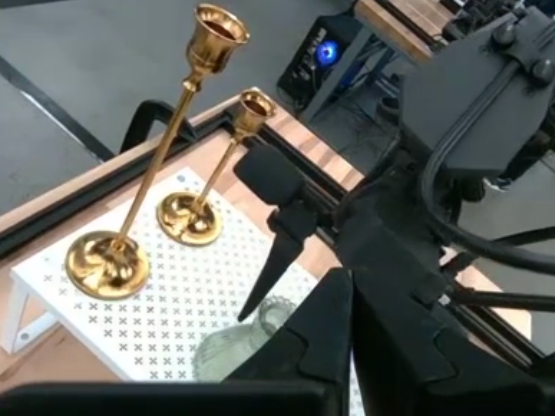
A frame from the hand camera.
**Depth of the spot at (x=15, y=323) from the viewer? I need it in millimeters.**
440 mm

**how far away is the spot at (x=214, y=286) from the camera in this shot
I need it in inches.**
17.8 in

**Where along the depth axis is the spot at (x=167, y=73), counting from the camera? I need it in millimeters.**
2551 mm

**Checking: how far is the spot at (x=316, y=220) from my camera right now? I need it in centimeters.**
30.8 cm

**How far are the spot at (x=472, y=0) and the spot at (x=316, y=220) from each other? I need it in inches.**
84.5 in

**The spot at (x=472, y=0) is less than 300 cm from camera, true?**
yes

